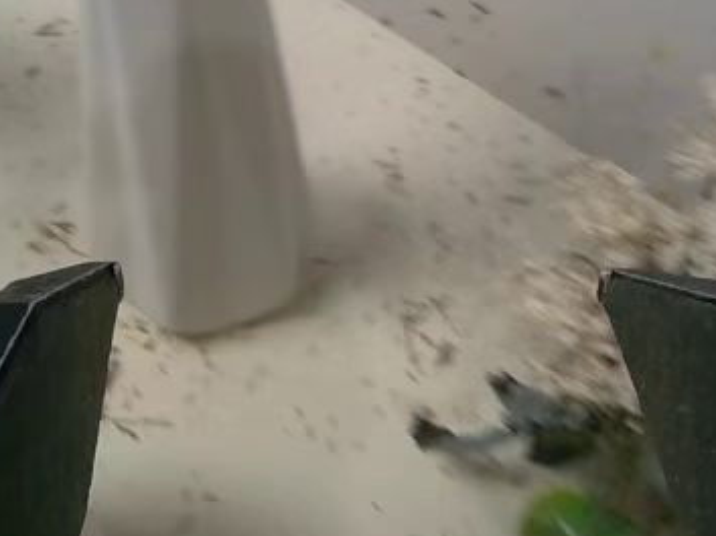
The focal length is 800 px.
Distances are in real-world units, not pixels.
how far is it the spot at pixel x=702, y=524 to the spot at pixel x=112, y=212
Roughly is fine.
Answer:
about 8 in
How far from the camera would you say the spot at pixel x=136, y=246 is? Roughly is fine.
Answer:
about 10 in
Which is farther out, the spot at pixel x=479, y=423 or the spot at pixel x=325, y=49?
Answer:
the spot at pixel x=325, y=49
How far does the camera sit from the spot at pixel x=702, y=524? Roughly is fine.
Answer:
about 3 in
